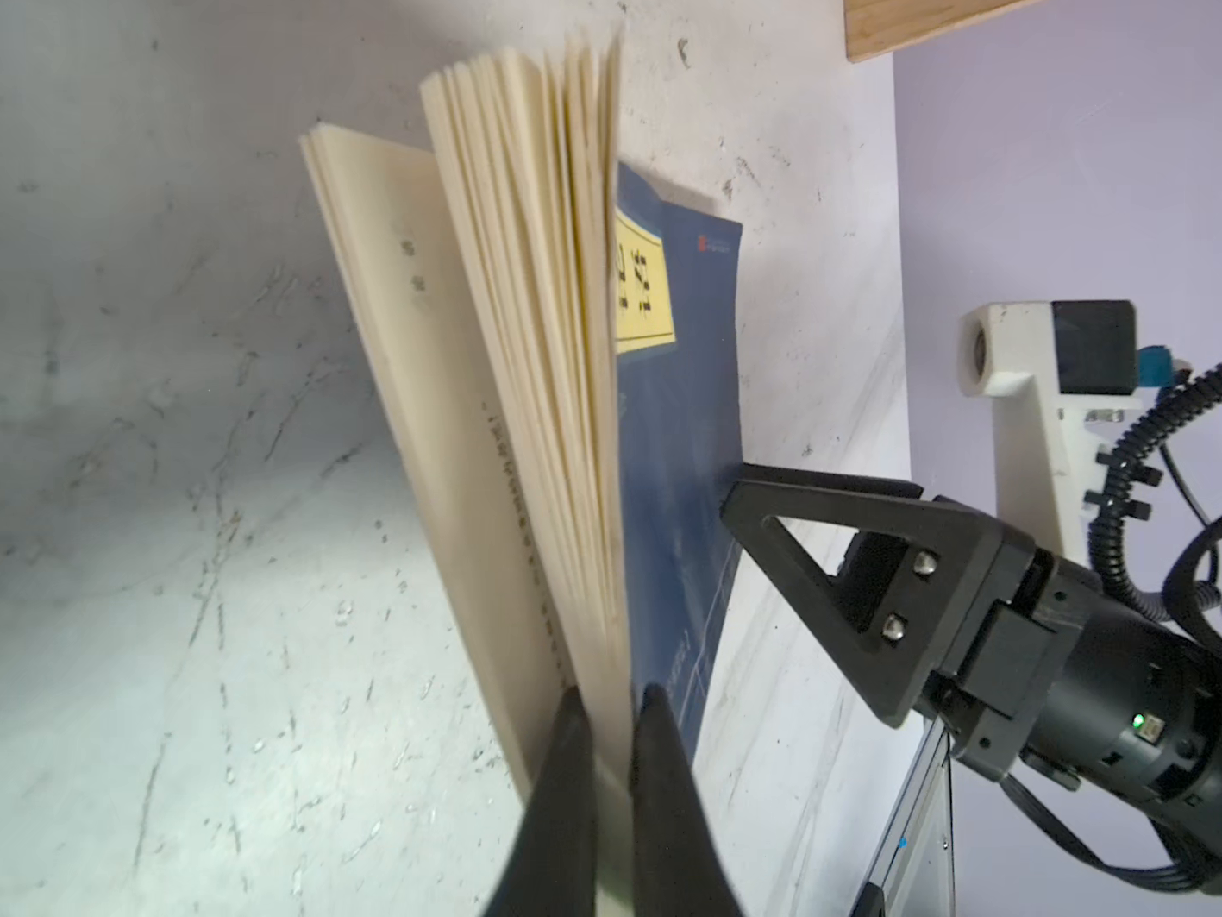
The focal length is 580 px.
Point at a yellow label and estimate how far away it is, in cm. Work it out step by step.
Location: (642, 264)
Endpoints: (639, 226), (646, 347)
Apparent span = √((646 - 639)² + (347 - 226)²) = 121 px
Physical span ≈ 3.9 cm
Depth = focal length × physical span / apparent span = 580 × 3.9 / 121 = 18.7 cm
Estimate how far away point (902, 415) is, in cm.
46.5
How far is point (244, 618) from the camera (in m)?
0.121
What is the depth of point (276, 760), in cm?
12.6
